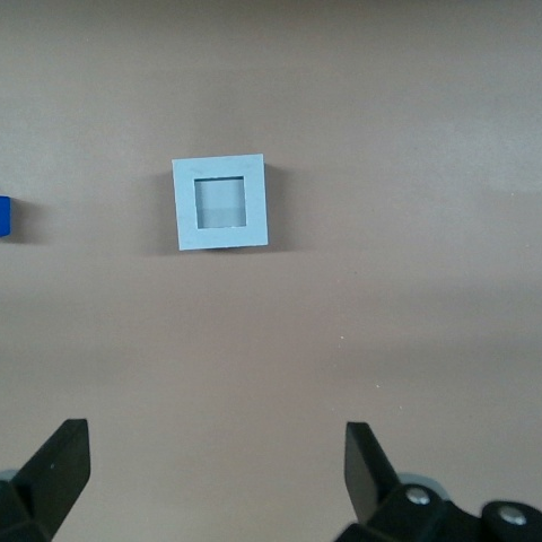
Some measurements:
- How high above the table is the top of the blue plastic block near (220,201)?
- 8.0cm
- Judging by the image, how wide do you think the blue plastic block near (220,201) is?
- 8.8cm
